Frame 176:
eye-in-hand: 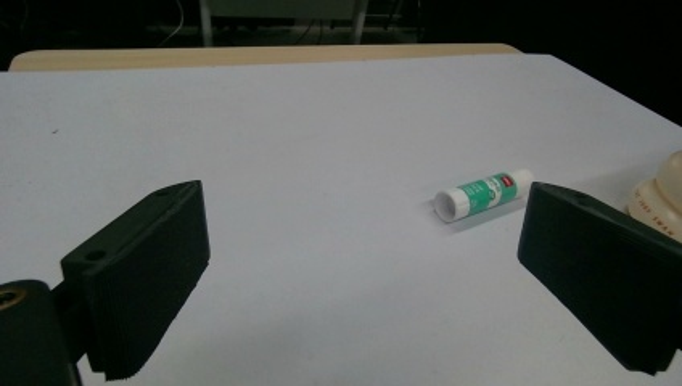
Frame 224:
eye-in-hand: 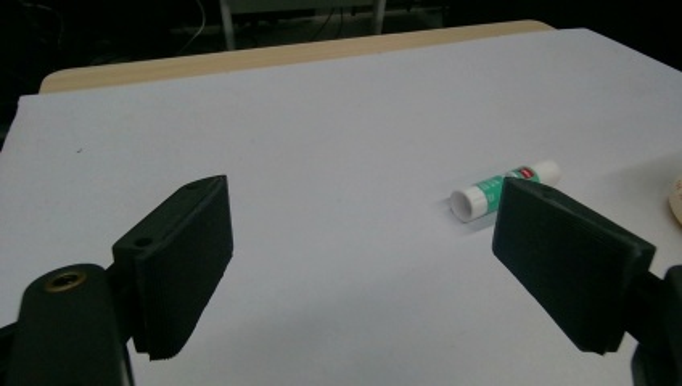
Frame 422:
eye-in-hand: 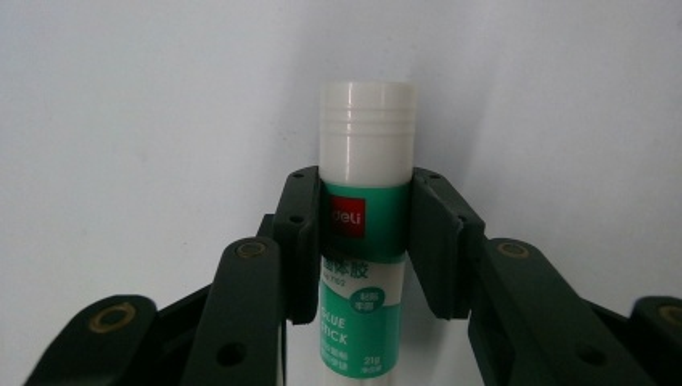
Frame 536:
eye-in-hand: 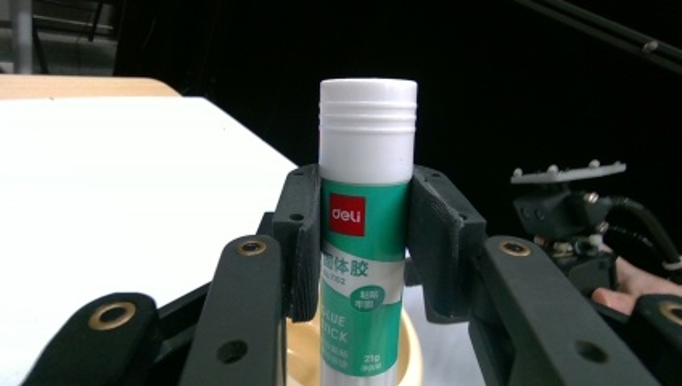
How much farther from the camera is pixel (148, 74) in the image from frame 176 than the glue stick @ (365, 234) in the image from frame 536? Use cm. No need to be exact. 28 cm
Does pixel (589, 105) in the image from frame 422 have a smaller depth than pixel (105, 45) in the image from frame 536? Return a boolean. true
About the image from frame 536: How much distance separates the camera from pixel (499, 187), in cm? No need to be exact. about 87 cm
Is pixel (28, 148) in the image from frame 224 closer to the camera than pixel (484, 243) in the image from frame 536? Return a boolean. false
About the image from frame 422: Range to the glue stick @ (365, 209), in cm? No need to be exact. about 8 cm
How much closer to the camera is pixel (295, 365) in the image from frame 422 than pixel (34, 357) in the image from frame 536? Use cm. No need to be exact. 3 cm
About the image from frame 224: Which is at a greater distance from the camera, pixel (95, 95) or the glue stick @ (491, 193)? pixel (95, 95)
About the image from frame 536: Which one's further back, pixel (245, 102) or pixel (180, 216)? pixel (245, 102)
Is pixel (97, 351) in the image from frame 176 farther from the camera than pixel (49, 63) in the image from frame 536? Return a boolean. false
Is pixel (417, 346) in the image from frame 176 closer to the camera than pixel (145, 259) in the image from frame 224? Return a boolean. false
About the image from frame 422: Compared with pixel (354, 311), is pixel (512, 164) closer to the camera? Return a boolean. false
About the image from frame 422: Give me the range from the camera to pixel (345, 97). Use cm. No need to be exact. about 8 cm
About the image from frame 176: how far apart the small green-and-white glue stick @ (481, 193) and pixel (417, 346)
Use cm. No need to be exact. about 14 cm
